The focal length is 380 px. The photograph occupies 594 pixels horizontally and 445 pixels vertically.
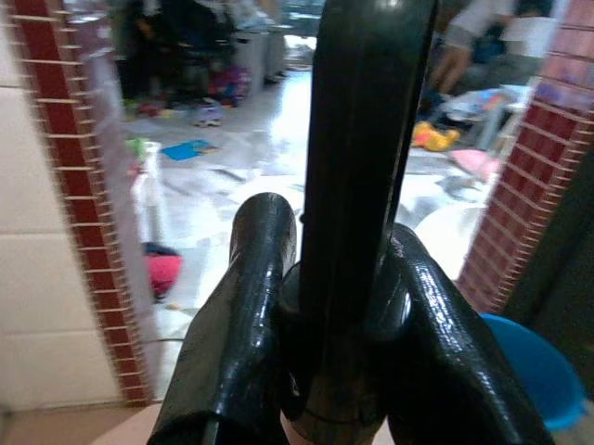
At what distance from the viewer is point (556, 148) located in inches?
30.04

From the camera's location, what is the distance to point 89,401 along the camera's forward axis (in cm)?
86.8

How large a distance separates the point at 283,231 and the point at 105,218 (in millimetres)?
596

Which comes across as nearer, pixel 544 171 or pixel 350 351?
pixel 350 351

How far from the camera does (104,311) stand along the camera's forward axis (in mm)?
712

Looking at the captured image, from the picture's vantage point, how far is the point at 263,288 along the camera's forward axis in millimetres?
63

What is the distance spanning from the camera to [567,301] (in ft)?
2.956

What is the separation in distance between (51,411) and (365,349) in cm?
106.9

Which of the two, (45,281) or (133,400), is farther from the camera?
(133,400)

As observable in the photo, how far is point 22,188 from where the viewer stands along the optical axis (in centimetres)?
55.8

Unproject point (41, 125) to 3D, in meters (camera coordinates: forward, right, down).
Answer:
(0.507, -0.344, -0.129)

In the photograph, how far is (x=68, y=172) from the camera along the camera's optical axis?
0.549 m

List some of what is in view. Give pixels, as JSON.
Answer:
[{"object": "dark handle", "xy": [357, 138]}]

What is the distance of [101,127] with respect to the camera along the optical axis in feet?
1.807

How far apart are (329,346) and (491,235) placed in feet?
3.328

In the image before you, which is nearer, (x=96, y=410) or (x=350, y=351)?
(x=350, y=351)

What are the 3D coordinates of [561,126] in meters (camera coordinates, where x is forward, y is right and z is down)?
(0.750, 0.523, -0.189)

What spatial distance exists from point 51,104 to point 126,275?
0.314 m
